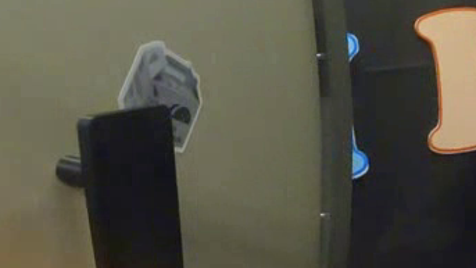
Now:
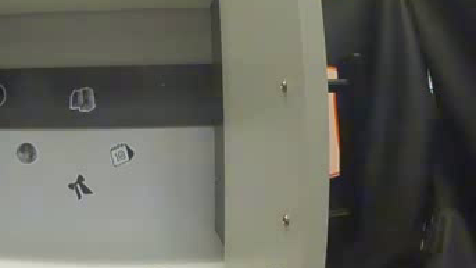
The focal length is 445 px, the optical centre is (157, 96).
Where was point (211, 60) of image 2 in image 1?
[317, 9]
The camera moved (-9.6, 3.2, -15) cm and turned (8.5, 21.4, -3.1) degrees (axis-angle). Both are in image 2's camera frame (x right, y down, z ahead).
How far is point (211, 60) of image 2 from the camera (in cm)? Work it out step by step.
In image 1: (317, 9)
Lens distortion: too large to triangulate
Estimated depth ≈ 75.9 cm
